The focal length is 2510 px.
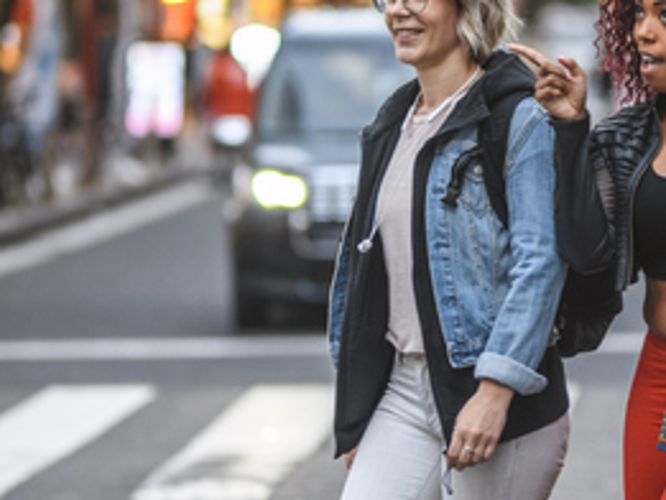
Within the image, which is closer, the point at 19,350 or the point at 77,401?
the point at 77,401

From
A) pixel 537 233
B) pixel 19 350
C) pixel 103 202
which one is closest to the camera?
pixel 537 233

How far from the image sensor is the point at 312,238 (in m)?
15.0

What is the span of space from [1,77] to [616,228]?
22.5 meters

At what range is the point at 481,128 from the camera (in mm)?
4904

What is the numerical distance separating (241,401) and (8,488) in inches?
102

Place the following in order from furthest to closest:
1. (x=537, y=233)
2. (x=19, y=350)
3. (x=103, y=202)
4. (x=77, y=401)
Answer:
(x=103, y=202)
(x=19, y=350)
(x=77, y=401)
(x=537, y=233)

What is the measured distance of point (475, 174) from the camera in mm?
4901

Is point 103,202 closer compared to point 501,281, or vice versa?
point 501,281

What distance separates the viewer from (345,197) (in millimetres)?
14929

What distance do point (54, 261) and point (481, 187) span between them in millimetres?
16782

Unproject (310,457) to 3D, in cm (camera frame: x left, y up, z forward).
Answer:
(9, -87, 1063)

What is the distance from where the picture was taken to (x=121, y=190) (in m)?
30.4

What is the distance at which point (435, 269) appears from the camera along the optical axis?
487cm

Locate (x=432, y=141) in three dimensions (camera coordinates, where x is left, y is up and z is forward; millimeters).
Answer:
(-195, 213, 4919)

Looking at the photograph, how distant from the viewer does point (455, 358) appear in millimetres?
4836

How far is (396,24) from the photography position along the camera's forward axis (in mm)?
5047

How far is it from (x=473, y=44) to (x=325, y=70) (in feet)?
36.5

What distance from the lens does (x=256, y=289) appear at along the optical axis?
602 inches

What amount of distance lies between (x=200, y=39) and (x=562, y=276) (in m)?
48.5

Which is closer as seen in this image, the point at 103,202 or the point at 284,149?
the point at 284,149

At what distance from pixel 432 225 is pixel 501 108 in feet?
0.88

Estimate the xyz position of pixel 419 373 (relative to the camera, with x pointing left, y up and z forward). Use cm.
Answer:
(-17, -24, 498)
